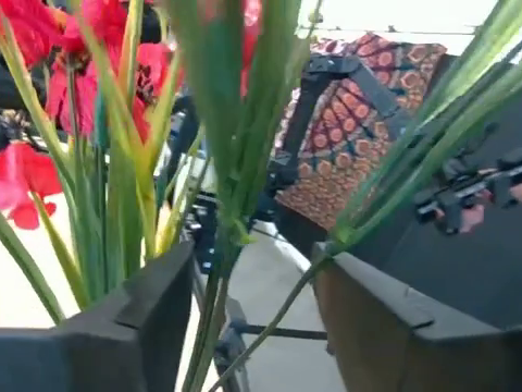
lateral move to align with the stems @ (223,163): Left by 11mm.
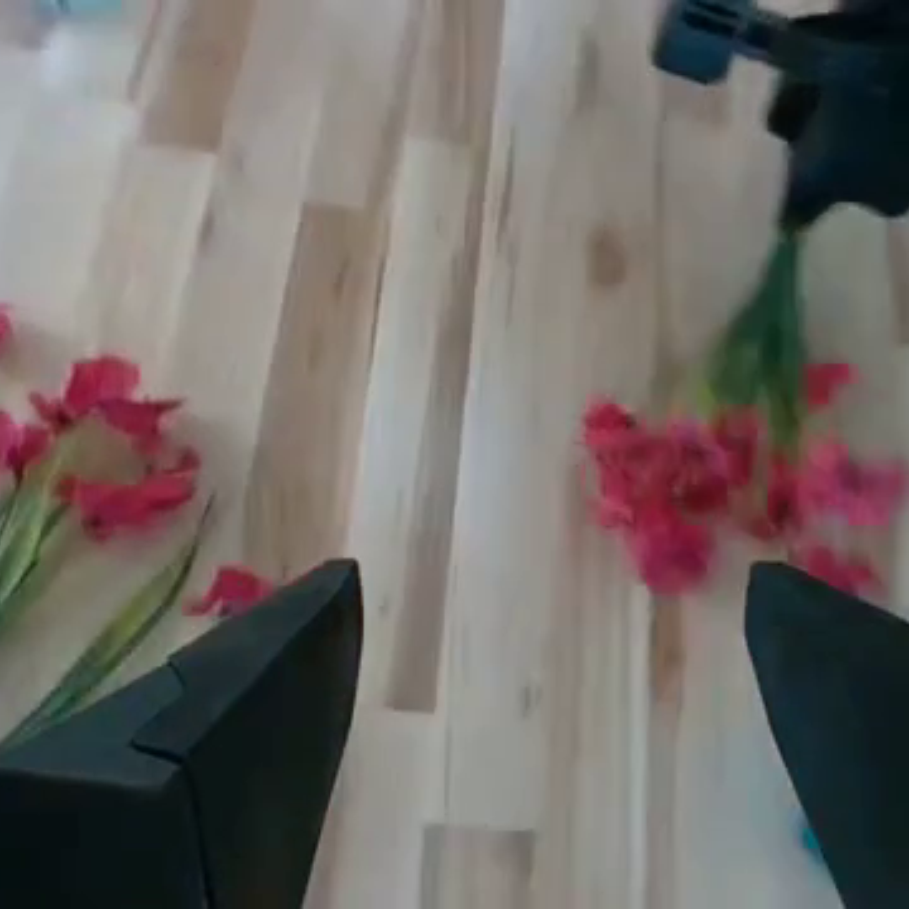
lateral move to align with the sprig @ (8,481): Left by 189mm.
